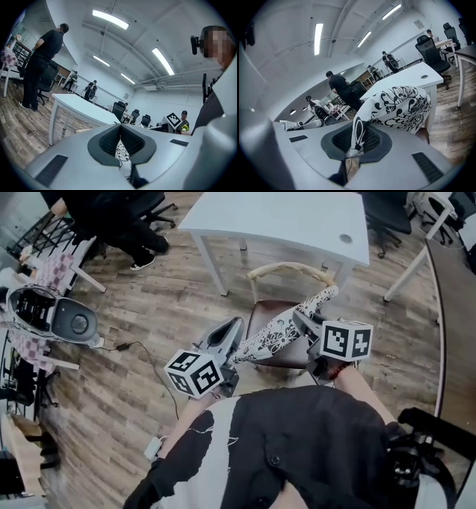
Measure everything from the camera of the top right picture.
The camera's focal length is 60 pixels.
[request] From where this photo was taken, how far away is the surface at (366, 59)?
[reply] 482.7 centimetres
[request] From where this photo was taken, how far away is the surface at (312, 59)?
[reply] 247.2 centimetres
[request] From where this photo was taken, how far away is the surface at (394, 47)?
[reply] 280.8 centimetres
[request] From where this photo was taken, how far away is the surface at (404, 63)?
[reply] 283.6 centimetres
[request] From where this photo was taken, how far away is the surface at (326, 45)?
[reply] 227.7 centimetres
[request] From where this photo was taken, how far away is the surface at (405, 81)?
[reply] 41.7 centimetres
